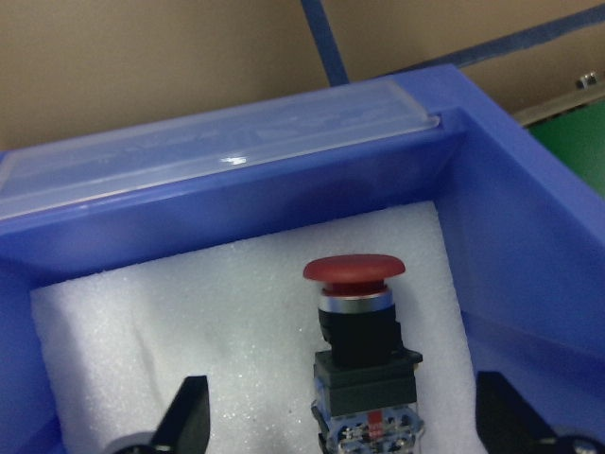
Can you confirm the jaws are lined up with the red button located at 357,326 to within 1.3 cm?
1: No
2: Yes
1
